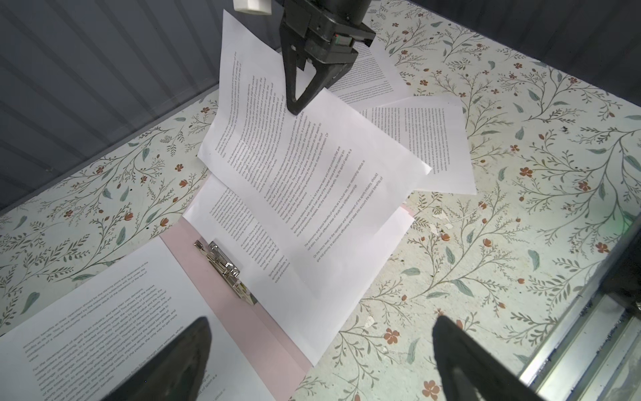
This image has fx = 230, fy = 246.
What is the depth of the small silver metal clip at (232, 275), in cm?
37.1
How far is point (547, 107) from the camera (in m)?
0.419
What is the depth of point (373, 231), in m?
0.261
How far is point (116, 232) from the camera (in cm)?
39.5
